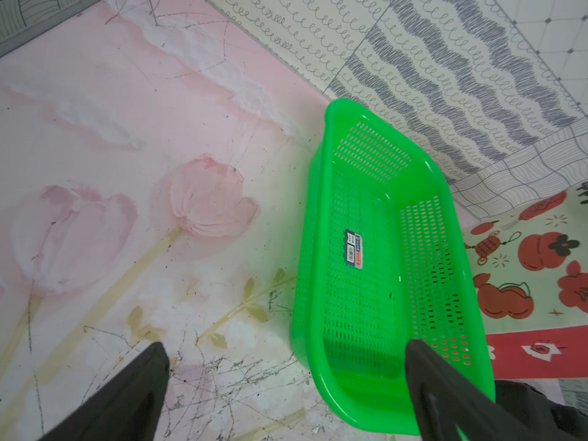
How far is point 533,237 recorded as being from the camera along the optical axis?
1.101 ft

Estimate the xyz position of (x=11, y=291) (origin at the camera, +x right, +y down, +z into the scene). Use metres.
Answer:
(-0.224, 0.052, 0.189)

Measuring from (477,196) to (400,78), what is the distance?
15.50 inches

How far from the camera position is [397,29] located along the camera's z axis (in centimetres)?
43.4

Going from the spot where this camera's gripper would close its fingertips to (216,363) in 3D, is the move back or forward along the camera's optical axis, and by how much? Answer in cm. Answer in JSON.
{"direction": "forward", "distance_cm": 14.8}

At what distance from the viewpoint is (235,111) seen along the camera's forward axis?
376mm

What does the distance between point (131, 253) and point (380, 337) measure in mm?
330

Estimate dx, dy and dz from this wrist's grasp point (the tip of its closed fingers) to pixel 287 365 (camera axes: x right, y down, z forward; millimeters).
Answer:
(-5, 103, 183)

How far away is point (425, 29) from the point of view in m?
0.426

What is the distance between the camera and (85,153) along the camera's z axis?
249mm

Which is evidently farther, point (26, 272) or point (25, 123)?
point (25, 123)

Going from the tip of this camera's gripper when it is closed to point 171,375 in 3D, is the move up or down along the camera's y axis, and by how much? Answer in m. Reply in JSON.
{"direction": "down", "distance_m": 0.082}

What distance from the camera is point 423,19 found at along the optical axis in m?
0.416

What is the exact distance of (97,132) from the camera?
0.263 m

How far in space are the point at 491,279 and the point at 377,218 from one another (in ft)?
0.568

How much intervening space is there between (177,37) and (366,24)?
1.061 ft

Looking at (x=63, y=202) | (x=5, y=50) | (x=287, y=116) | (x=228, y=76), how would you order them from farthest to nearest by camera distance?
1. (x=287, y=116)
2. (x=228, y=76)
3. (x=5, y=50)
4. (x=63, y=202)

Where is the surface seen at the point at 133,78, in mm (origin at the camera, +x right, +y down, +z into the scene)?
(-206, -171, 307)

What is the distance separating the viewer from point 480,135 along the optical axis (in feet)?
1.796

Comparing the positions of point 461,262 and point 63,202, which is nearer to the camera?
point 63,202

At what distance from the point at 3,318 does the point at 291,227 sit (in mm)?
281

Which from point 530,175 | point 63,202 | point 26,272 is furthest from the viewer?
point 530,175

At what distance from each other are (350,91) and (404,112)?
12.6 centimetres

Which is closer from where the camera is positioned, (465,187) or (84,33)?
(84,33)

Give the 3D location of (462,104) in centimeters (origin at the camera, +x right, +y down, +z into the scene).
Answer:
(33.9, -22.1, 50.6)

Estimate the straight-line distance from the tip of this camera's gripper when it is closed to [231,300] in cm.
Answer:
19.2

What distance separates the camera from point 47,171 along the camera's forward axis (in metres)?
0.227
